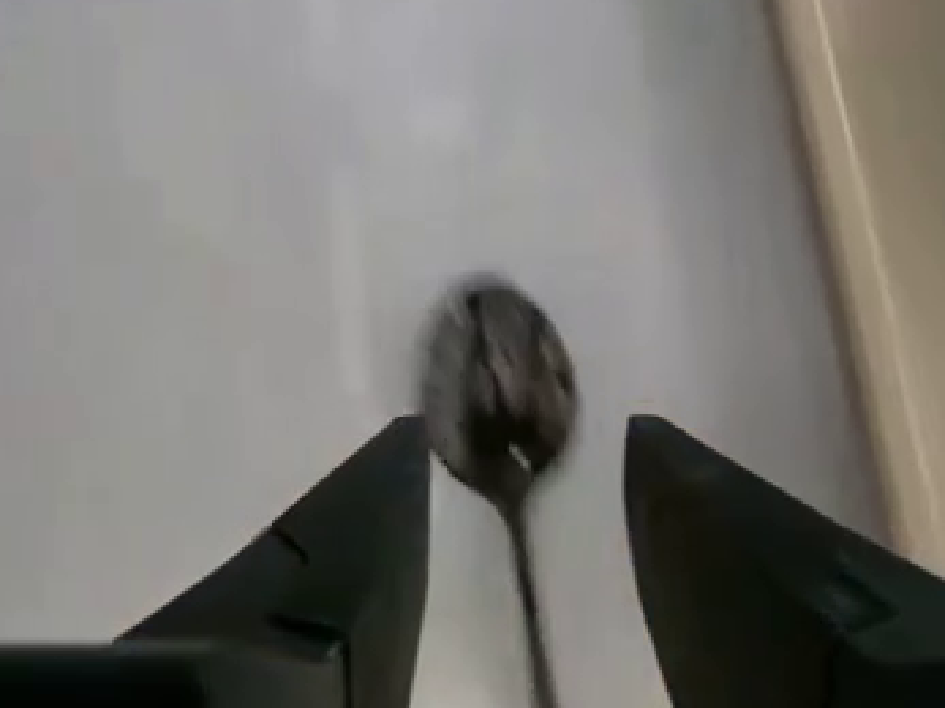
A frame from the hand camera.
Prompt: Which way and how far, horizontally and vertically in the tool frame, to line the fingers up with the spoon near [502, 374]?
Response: 1mm to the left, 40mm down

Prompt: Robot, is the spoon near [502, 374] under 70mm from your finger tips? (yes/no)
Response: no

